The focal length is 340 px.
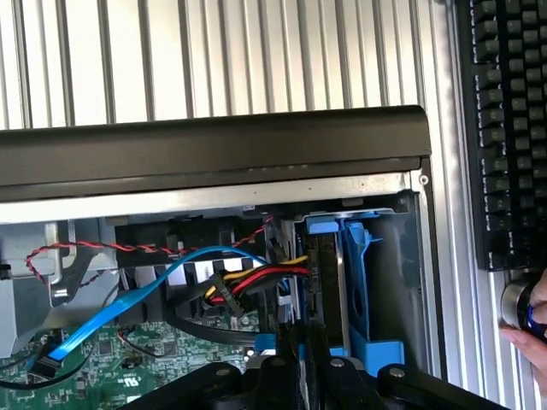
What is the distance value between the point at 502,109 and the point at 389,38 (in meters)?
0.134

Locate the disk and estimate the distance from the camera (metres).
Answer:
(329, 289), 0.190 metres

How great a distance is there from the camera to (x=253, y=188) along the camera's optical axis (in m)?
0.171

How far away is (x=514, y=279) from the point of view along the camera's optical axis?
0.357m

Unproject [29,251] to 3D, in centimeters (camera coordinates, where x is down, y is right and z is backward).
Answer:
(2.9, -16.6, -22.7)

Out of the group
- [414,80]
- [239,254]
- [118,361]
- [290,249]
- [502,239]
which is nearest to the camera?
[290,249]

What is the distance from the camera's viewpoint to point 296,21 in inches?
13.67

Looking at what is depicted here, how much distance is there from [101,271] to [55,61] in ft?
0.753

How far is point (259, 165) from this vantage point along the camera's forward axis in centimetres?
16.9

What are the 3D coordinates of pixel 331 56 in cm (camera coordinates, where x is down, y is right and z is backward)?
(-15.9, 6.1, -34.9)

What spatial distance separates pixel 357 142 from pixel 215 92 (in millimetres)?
212

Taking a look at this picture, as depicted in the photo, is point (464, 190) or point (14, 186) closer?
point (14, 186)

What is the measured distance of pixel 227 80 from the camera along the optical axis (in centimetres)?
34.2

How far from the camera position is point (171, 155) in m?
0.168

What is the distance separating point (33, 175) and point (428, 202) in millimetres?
201

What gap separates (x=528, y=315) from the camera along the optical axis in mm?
332

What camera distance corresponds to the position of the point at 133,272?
0.234m

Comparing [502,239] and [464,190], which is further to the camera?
[464,190]
